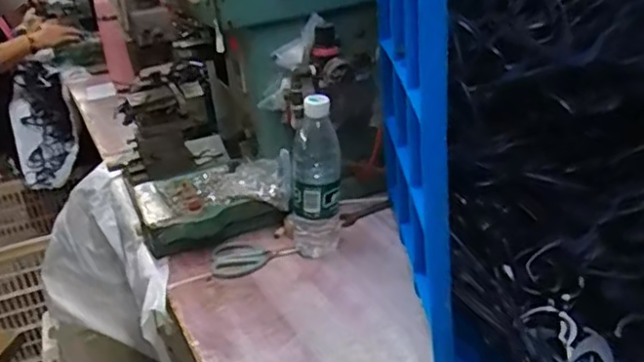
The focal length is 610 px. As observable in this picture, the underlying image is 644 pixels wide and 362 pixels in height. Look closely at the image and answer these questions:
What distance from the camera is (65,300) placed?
130.5cm

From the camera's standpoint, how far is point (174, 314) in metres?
0.80

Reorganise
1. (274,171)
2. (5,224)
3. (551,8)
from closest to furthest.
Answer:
1. (551,8)
2. (274,171)
3. (5,224)

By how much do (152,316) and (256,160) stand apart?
0.29 meters

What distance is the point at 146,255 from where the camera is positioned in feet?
2.97

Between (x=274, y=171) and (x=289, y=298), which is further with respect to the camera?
(x=274, y=171)

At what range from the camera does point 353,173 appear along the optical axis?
3.371 feet

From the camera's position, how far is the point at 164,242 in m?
0.87

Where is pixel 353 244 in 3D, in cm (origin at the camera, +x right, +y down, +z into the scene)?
(4.6, 9.2, 89.7)

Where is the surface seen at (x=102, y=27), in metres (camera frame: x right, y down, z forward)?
(-0.626, -0.438, 1.751)

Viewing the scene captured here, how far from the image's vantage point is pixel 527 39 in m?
0.65

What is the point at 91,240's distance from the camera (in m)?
1.25

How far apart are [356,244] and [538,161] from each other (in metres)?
0.33

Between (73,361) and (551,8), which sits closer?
(551,8)

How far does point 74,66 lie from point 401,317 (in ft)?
5.07

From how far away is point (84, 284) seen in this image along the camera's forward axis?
128.7 centimetres

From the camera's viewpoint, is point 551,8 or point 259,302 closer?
point 551,8

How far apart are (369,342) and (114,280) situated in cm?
73.4

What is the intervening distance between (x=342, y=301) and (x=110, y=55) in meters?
1.36

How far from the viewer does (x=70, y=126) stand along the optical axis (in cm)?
195.9

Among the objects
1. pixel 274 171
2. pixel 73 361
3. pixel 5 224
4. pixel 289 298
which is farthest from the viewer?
pixel 5 224

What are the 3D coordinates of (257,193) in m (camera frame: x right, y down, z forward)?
(-0.096, 0.019, 0.907)

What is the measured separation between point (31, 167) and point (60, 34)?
526 mm
